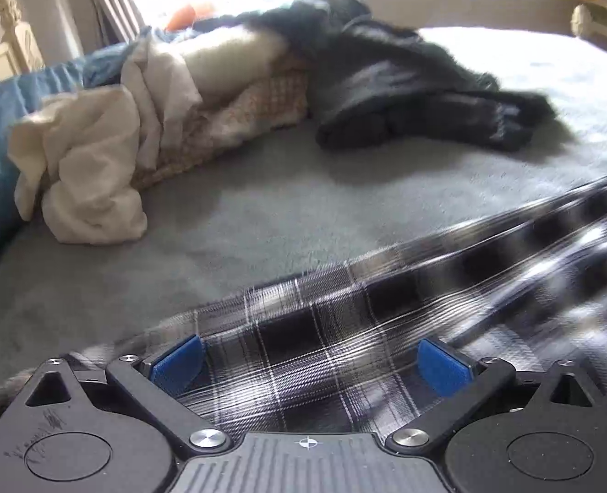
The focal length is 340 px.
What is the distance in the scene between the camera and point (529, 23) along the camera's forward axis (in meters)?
1.138

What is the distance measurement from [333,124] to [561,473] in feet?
1.005

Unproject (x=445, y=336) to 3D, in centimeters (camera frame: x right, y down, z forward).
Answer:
(7.3, 4.6, 16.0)

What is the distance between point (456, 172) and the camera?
26.3 centimetres

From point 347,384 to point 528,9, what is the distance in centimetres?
190.3

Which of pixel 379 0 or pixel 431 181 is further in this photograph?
pixel 379 0

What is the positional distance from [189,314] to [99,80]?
1.272 ft

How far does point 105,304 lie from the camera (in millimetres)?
246

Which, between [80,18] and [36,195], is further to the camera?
[80,18]

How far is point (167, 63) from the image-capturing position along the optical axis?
1.166 feet

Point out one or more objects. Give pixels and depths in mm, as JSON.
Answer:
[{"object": "black-and-white checked shirt", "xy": [308, 351], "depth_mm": 173}, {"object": "cream garment", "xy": [89, 173], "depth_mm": 319}, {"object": "grey bed cover", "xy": [263, 205], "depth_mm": 287}]

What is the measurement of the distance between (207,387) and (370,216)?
0.529 feet

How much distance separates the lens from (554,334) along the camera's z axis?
0.139 meters

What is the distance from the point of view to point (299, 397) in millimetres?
155

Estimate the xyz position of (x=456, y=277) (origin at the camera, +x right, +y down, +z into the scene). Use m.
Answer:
(0.088, 0.017, 0.181)

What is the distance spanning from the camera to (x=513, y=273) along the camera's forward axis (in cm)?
17.4

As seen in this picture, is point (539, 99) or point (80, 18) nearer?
point (539, 99)

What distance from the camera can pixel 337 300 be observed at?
18.7 centimetres
